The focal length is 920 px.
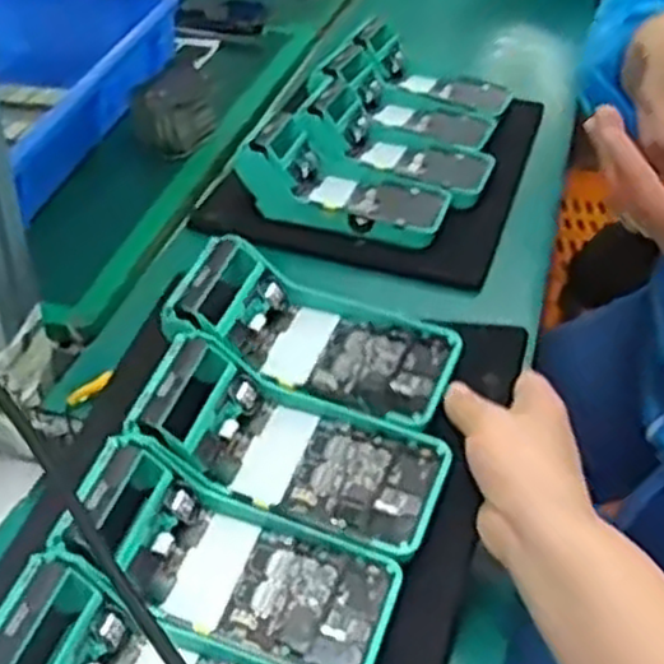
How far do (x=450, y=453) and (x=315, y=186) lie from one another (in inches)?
14.19

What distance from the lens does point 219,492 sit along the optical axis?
50.6 cm

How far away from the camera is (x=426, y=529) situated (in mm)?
491

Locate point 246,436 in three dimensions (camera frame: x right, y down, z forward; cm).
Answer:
(-5.2, 6.3, 54.9)

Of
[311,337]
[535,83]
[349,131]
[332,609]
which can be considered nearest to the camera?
[332,609]

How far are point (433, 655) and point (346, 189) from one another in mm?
435

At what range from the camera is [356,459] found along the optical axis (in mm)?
530

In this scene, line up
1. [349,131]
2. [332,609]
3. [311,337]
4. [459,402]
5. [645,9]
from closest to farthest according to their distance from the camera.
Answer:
[332,609], [459,402], [311,337], [645,9], [349,131]

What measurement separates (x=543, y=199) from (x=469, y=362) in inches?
12.95

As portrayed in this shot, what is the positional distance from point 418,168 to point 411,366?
1.028 feet

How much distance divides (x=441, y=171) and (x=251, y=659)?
49.8cm

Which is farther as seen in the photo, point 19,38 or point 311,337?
point 19,38

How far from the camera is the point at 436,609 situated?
0.49 meters

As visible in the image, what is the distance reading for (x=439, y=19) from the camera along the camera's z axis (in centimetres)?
131.6

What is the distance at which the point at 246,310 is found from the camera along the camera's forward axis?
0.58 meters

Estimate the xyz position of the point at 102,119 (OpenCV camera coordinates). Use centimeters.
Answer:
(-20.7, -19.2, 81.8)

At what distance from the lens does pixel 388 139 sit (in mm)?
862

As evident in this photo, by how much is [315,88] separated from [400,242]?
202 millimetres

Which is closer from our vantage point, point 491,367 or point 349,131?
point 491,367

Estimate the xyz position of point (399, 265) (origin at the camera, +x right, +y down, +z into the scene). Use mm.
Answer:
(55, -54, 754)

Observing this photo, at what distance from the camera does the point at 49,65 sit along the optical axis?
1014 millimetres

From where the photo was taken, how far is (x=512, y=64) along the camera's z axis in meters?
1.10

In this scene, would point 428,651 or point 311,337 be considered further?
point 311,337
